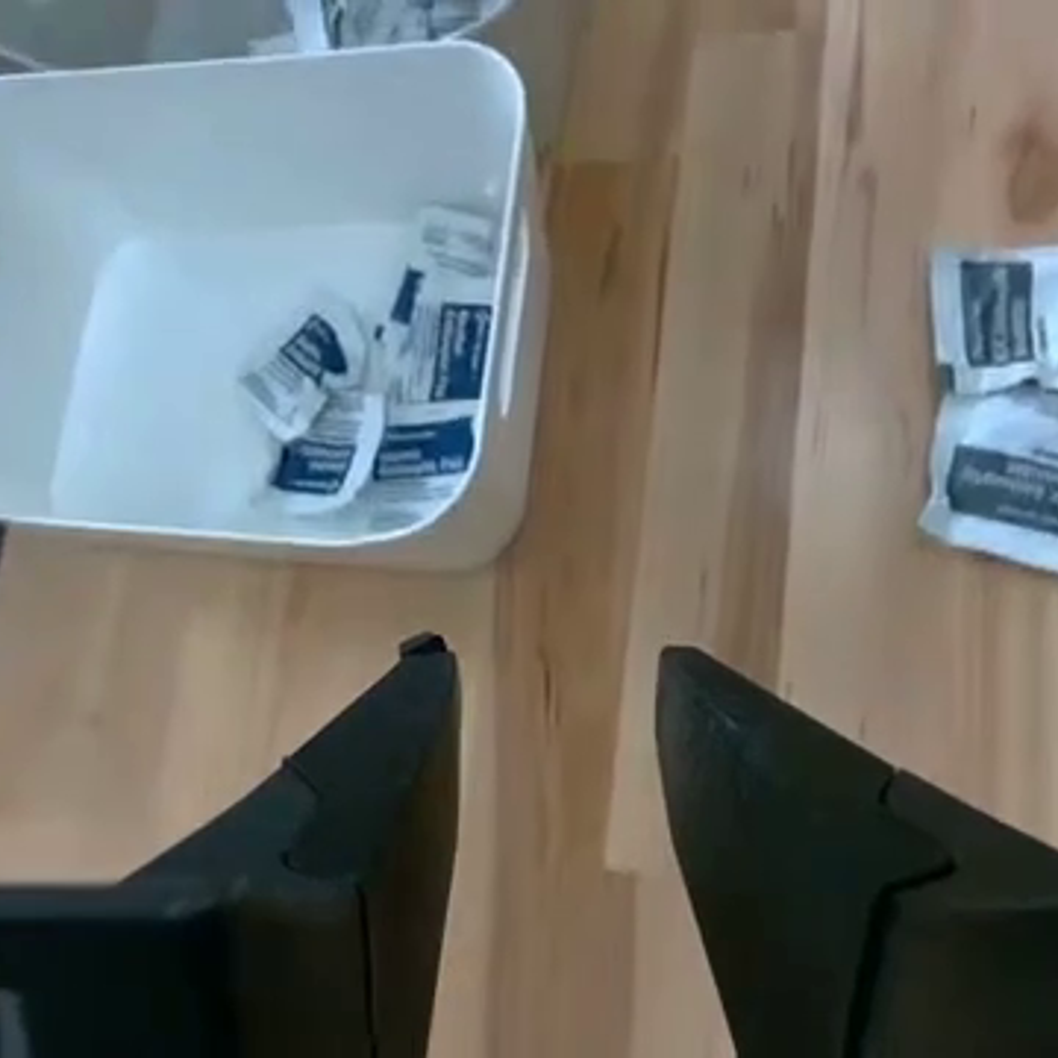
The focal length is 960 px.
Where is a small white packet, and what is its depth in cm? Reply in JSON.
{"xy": [1033, 451], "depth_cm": 26.6}
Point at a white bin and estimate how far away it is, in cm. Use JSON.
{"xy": [192, 192], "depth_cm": 33.6}
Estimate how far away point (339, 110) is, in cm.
28.8
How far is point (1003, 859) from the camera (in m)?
0.061
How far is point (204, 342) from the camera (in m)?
0.346
